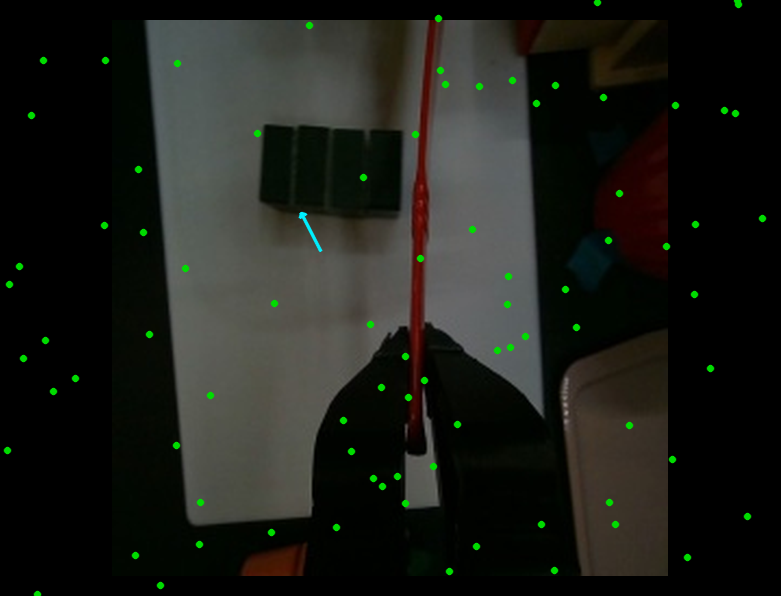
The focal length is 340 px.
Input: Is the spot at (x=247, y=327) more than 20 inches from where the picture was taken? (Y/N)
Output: N
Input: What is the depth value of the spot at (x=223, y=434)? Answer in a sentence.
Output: The depth is 9.4 inches.
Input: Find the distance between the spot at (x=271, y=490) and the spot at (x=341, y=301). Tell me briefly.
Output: Close to 4.5 inches.
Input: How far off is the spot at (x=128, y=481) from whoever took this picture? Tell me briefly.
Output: Roughly 9.6 inches from the viewpoint.
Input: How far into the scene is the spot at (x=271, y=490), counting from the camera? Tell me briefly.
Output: 9.5 inches from the camera.
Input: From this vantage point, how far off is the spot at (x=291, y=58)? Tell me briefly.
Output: 8.9 inches, roughly.
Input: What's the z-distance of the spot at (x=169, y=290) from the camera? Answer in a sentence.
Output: I'd say 9.3 inches.
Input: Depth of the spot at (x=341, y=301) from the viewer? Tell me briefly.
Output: Somewhere near 9.2 inches.
